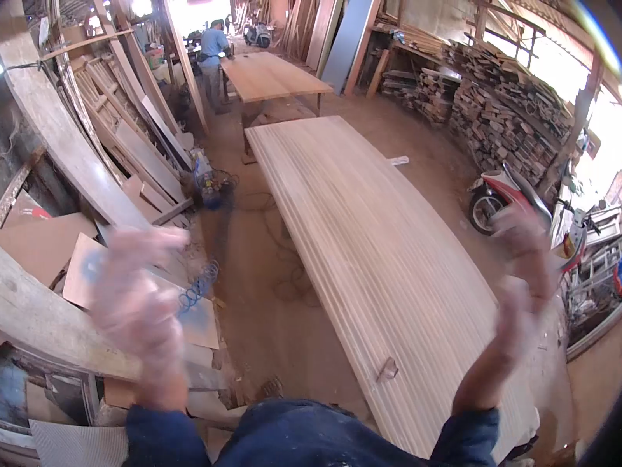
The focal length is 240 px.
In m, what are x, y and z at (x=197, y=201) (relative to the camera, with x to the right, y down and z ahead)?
(-1.014, -0.287, 1.974)

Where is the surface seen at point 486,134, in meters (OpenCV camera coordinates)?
(2.087, -1.134, 2.051)

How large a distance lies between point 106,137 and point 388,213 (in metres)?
1.757

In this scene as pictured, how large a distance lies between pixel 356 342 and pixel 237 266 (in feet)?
3.692

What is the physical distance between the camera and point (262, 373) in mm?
1237

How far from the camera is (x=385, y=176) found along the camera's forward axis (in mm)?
1225

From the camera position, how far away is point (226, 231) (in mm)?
1822

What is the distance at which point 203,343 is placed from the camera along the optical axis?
121.8 centimetres

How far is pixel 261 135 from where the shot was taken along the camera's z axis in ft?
4.606

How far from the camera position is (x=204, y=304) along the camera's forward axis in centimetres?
137.2

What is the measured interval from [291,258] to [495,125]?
2.645 metres

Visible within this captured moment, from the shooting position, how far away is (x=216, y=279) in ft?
4.869

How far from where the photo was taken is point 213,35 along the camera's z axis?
224.9 cm

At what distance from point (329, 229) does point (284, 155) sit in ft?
1.782

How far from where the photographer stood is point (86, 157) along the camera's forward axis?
25.79 inches

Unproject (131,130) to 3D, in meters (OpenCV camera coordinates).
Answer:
(-1.416, -0.844, 1.381)
